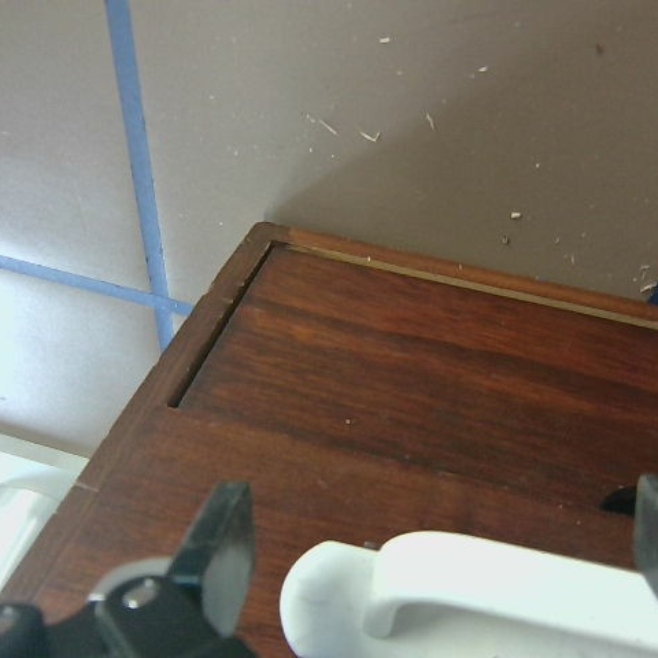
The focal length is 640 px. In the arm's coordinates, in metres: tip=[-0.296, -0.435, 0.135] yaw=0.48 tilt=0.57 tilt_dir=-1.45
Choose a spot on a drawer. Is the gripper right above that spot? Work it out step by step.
Drawer: at (470, 399)
Where the gripper would land: (504, 193)
Offset right in the image ≈ -0.001 m
Offset up in the image ≈ -0.040 m
Image right, in the arm's axes = (cos(yaw), sin(yaw)) = (cos(0.48), sin(0.48)) = (0.887, 0.462)
Image up, in the arm's axes = (-sin(yaw), cos(yaw)) = (-0.462, 0.887)
Move = offset right · image right + offset up · image up = -0.001 · (0.887, 0.462) + (-0.040) · (-0.462, 0.887) = (0.018, -0.036) m
Target = tip + move = (-0.296, -0.435) + (0.018, -0.036) = (-0.278, -0.471) m
Distance to move = √(0.018² + (-0.036)²) = 0.040 m
Lined up (within 0.02 m)? 0.040 ≥ 0.02, so no
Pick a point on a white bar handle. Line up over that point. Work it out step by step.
White bar handle: at (495, 588)
Where the gripper would land: (504, 193)
Offset right in the image ≈ 0.017 m
Offset up in the image ≈ -0.047 m
Image right, in the arm's axes = (cos(yaw), sin(yaw)) = (cos(0.48), sin(0.48)) = (0.887, 0.462)
Image up, in the arm's axes = (-sin(yaw), cos(yaw)) = (-0.462, 0.887)
Move = offset right · image right + offset up · image up = 0.017 · (0.887, 0.462) + (-0.047) · (-0.462, 0.887) = (0.037, -0.034) m
Target = tip + move = (-0.296, -0.435) + (0.037, -0.034) = (-0.259, -0.469) m
Distance to move = √(0.037² + (-0.034)²) = 0.050 m
Lined up to begin with (within 0.02 m)? 0.050 ≥ 0.02, so no
